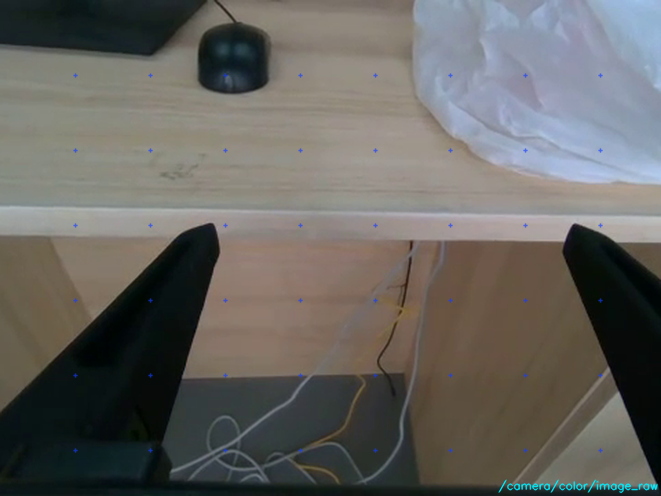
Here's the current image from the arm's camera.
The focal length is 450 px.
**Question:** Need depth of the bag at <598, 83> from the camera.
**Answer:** 23.9 cm

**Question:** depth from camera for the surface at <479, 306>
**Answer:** 69.8 cm

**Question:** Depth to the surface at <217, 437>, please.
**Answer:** 113.0 cm

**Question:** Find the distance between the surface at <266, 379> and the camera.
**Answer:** 122.5 cm

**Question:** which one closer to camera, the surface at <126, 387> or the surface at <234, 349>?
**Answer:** The surface at <126, 387>

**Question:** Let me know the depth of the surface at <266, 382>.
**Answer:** 121.9 cm

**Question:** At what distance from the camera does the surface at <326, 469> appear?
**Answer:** 107.3 cm

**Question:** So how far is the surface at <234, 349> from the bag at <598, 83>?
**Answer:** 103.8 cm

